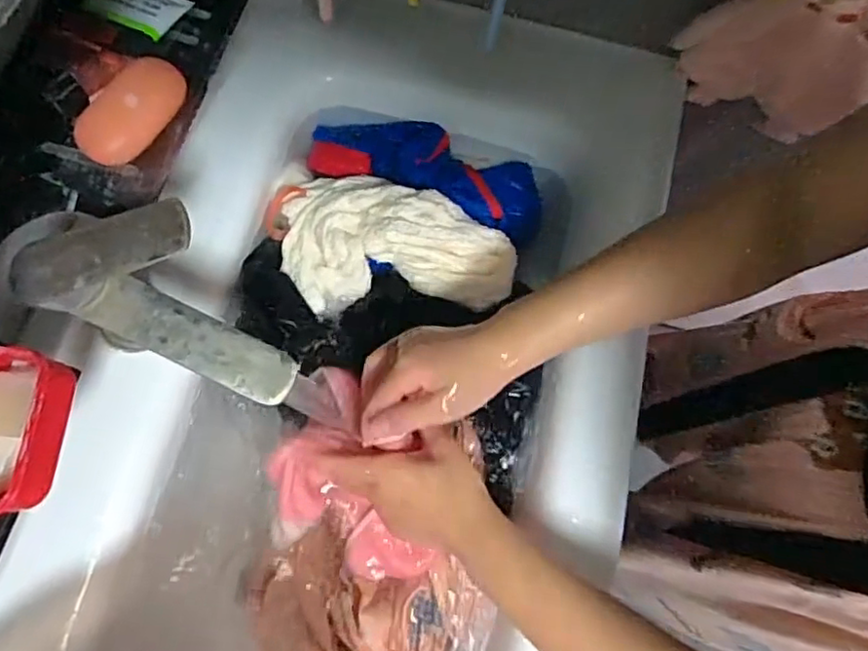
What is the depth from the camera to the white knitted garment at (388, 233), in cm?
57.9
